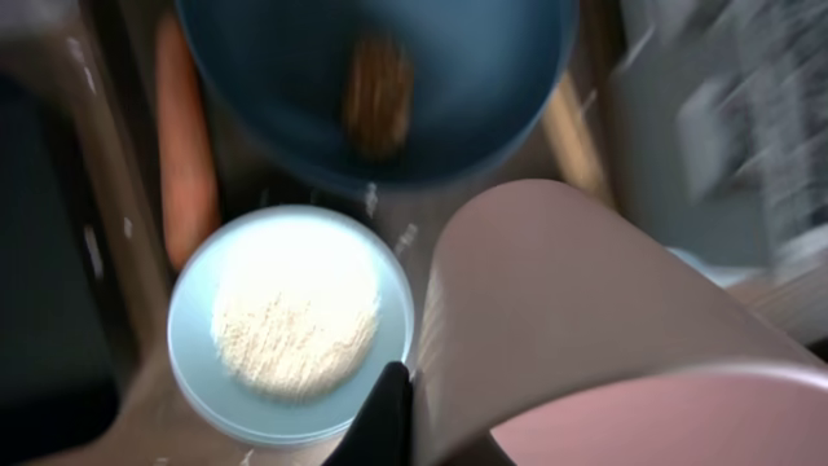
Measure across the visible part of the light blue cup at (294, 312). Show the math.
True size: about 12.4 cm
Endpoints: (205, 418), (366, 228)
Size in pixels = sqrt((366 - 205)^2 + (418 - 228)^2) = 249 px
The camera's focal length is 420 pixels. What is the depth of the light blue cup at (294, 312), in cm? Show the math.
Distance from the camera = focal length * true size / size in pixels = 420 * 12.4 / 249 = 20.9 cm
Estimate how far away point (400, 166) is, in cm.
24.1
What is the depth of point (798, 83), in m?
0.210
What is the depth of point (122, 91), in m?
0.228
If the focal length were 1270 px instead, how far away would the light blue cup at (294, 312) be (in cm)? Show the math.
Distance from the camera = focal length * true size / size in pixels = 1270 * 12.4 / 249 = 63.2 cm
